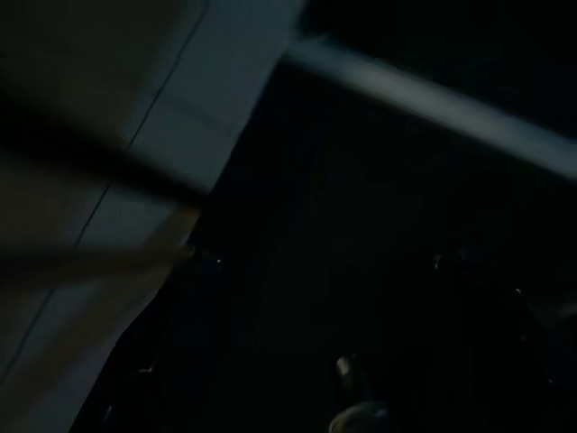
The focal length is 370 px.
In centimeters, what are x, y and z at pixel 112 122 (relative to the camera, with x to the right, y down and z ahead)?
(-39.1, -19.6, 77.2)

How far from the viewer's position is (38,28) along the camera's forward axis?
824mm

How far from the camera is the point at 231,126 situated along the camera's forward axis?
71.2cm

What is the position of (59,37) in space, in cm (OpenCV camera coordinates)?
(-53.5, -40.2, 81.8)

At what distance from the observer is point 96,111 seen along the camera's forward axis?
782mm

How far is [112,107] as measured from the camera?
778mm

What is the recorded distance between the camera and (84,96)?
0.792 m

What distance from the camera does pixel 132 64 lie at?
0.787 m

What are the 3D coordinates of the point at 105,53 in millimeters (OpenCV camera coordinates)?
(-420, -357, 801)

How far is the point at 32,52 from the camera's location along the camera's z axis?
2.686 feet

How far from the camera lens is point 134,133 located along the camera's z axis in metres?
0.757

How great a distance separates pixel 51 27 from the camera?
0.823m
